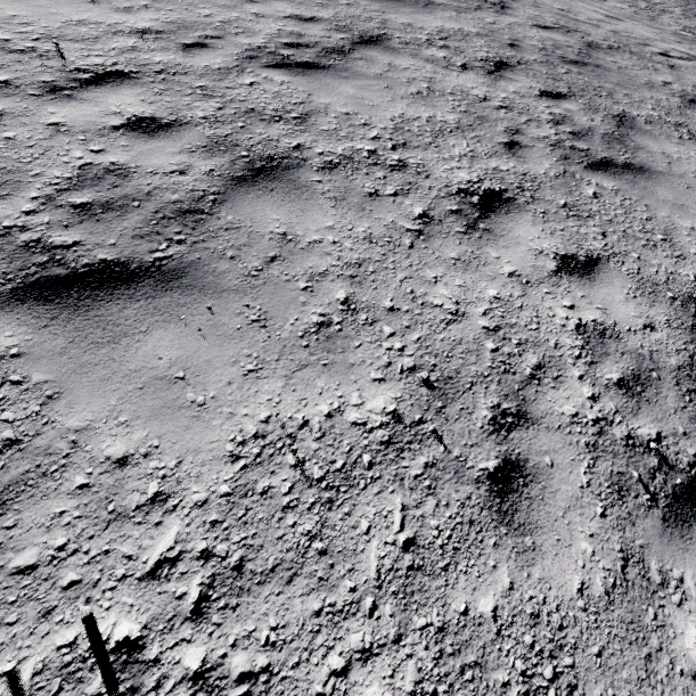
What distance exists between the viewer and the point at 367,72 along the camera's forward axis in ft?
16.1

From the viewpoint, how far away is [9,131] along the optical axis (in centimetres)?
298

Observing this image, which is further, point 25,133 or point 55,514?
point 25,133

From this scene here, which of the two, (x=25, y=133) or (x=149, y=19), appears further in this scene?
(x=149, y=19)

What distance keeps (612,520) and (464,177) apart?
10.7ft

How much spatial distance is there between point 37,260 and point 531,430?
3.33m

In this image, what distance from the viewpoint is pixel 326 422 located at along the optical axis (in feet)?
6.86

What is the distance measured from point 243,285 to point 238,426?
102 centimetres

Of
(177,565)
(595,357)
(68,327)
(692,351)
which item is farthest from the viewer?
(692,351)

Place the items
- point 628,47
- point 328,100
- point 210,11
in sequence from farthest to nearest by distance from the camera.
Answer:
point 628,47, point 210,11, point 328,100

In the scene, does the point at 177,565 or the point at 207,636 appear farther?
the point at 177,565

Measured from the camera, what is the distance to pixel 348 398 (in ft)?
7.20

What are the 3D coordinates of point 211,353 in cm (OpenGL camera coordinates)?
(-83, -3, -221)

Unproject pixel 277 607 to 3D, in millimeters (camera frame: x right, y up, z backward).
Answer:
(-304, -1120, -1588)

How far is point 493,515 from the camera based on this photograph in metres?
1.94

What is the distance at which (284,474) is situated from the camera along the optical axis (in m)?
1.90

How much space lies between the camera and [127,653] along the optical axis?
4.74 feet

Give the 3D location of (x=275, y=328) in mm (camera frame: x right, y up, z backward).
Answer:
(-474, 128, -2378)

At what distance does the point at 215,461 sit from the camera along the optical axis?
1.88 m

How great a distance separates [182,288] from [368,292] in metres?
1.28

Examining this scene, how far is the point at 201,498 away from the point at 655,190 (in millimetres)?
5877

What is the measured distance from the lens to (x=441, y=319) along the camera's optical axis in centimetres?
265

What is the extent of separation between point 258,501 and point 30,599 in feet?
3.06
